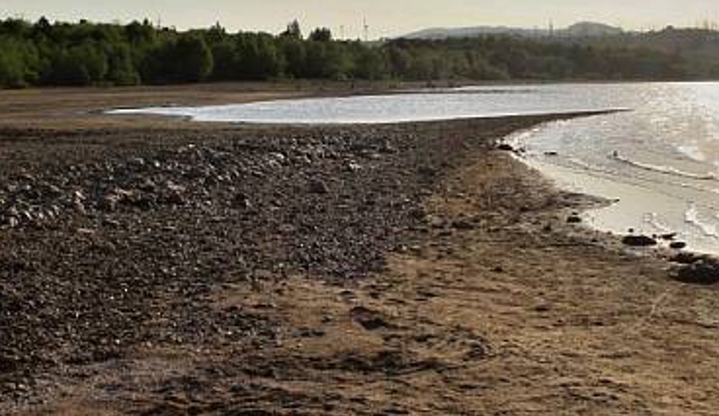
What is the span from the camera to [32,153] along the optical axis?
87.9 ft

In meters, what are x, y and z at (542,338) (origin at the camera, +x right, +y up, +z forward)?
(1.80, -1.30, 10.33)

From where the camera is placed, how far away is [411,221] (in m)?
19.1

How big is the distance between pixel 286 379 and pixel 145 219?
8688 mm

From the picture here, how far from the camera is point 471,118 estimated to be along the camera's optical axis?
2422 inches

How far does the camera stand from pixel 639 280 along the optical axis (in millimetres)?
14127

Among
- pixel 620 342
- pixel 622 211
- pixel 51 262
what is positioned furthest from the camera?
pixel 622 211

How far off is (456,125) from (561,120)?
14.5 m

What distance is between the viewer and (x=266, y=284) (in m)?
12.2

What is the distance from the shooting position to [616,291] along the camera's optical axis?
1322 cm

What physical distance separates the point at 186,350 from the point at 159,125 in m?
32.9

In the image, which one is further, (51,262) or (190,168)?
(190,168)

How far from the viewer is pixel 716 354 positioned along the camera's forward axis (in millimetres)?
10182

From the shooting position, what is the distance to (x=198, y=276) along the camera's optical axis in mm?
12412

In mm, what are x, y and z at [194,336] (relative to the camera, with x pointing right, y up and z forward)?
(-1563, -1220, 9751)

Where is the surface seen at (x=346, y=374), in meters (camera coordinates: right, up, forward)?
(-0.11, -1.40, 8.73)

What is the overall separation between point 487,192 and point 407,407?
17.6 meters

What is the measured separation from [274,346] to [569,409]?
2859 mm

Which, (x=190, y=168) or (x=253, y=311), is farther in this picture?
(x=190, y=168)

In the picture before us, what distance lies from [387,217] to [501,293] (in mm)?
6640

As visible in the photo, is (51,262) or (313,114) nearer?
(51,262)

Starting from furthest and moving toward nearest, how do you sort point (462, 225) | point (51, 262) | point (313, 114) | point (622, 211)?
1. point (313, 114)
2. point (622, 211)
3. point (462, 225)
4. point (51, 262)

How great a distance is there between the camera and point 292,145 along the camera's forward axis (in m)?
33.0
